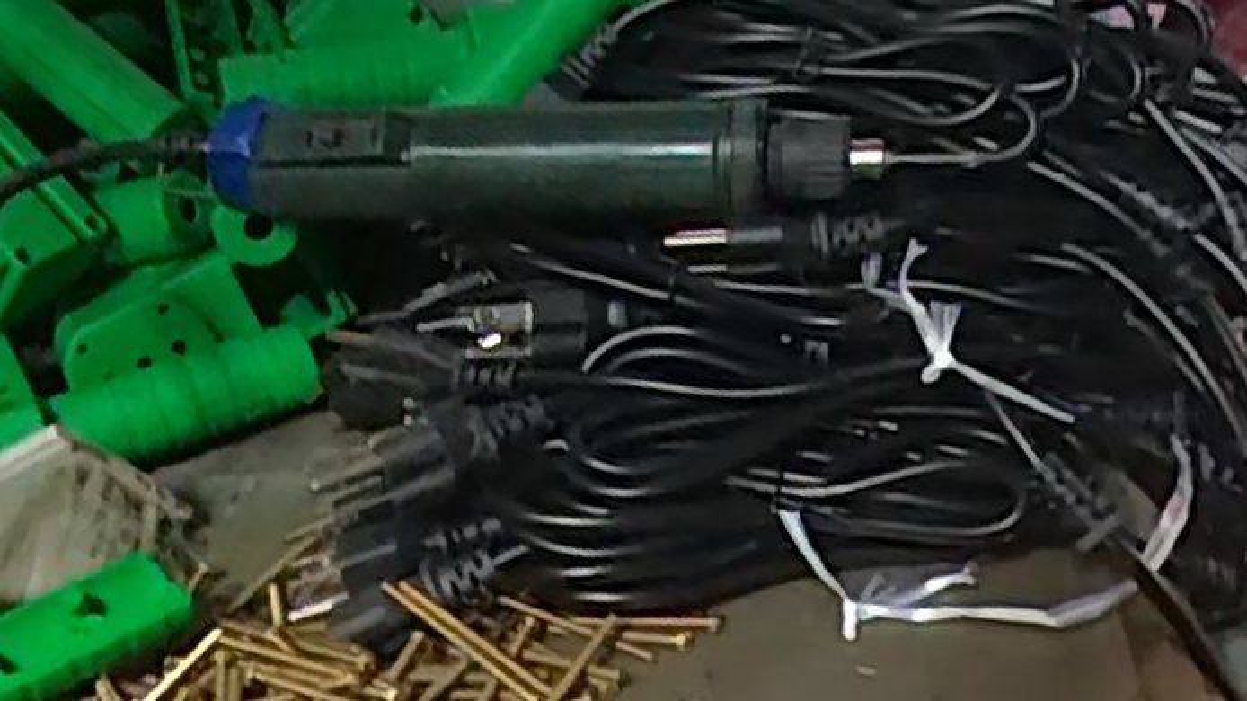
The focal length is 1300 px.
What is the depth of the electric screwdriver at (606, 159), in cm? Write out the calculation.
Opposite edges: (203, 159), (921, 159)
Actual span across the view: about 24.9 cm
Span in the image = 921 - 203 = 718 px
Depth = focal length * actual span / span in the image = 1300 * 24.9 / 718 = 45.1 cm
